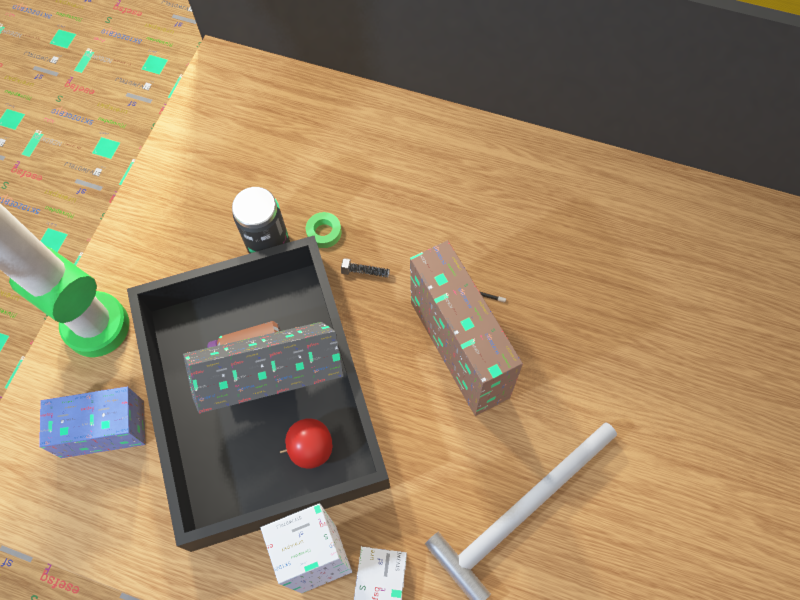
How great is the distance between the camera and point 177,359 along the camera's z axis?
4.131 ft

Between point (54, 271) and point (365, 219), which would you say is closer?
point (54, 271)

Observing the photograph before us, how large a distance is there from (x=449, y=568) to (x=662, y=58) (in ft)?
2.62

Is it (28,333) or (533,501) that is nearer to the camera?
(533,501)

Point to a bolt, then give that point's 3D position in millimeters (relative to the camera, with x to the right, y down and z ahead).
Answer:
(363, 269), at (-59, -50, 1298)

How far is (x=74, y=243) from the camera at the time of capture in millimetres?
2222

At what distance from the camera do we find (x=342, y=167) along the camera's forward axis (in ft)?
4.58

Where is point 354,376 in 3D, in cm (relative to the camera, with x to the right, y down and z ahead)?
(-6.6, 11.2, 116.6)

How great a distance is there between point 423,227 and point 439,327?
0.24m

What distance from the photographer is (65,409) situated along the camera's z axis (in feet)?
3.79

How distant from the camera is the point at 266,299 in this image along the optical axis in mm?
1297

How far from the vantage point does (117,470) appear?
119.5 cm

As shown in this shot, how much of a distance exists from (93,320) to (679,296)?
91.8 cm

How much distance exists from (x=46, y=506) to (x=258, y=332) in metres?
0.40

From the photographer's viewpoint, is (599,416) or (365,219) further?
(365,219)

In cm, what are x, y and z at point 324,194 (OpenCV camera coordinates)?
(-13.0, -18.2, 137.5)

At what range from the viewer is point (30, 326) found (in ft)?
6.98

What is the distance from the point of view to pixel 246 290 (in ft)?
4.28
